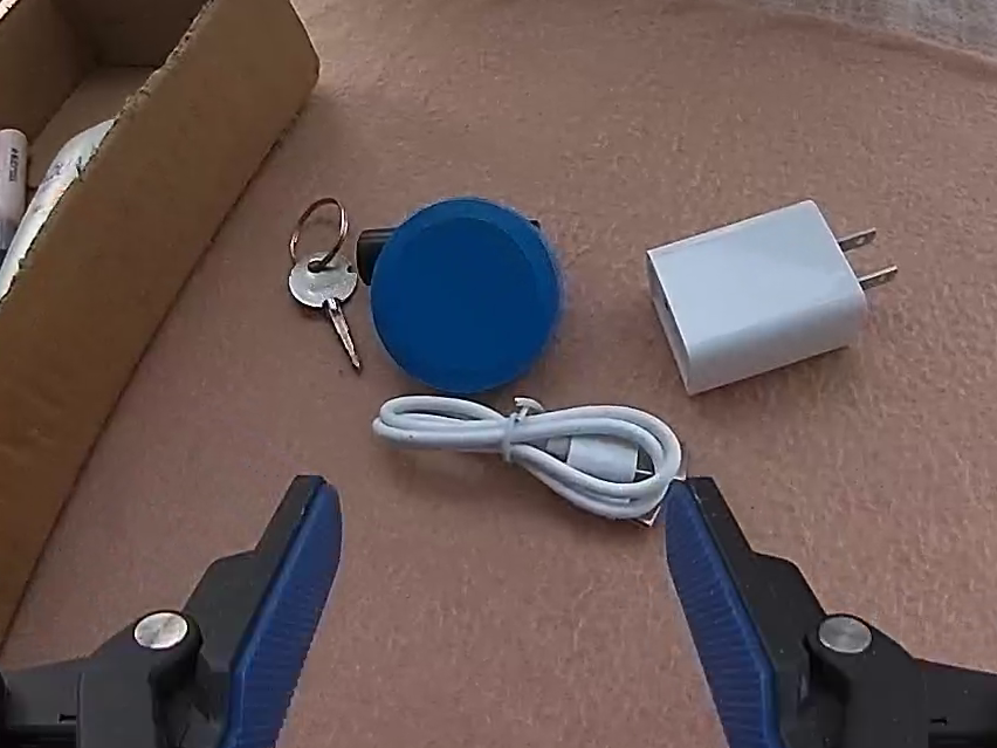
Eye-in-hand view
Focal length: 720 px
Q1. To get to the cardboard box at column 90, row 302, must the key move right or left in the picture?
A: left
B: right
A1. A

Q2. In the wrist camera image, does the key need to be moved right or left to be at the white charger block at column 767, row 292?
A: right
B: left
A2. A

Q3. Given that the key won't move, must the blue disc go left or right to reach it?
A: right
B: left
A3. B

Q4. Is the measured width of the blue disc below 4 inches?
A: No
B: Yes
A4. B

